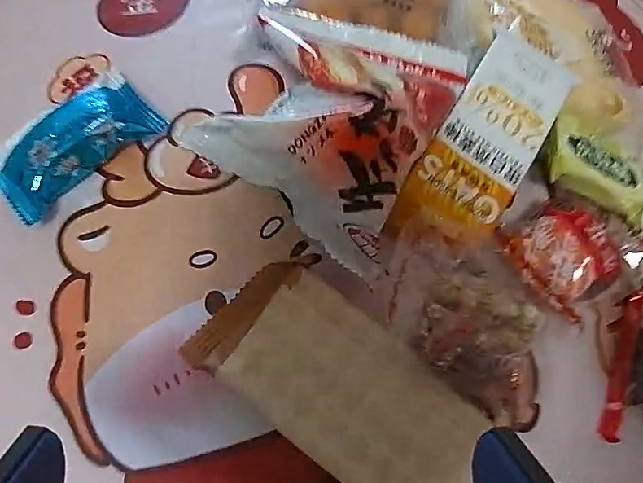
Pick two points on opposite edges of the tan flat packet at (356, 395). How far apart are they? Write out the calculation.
True span ~ 5.3 cm
Edge pixels: (309, 456), (398, 342)
Span in the image = sqrt((398 - 309)**2 + (456 - 342)**2) = 145 px
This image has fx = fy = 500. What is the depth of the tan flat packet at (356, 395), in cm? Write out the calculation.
Distance from the camera = focal length * true span / span in the image = 500 * 5.3 / 145 = 18.3 cm
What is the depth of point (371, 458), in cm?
17.2
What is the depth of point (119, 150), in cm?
21.9
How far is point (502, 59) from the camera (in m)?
0.192
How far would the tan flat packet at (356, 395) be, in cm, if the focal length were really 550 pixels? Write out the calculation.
Distance from the camera = focal length * true span / span in the image = 550 * 5.3 / 145 = 20.1 cm
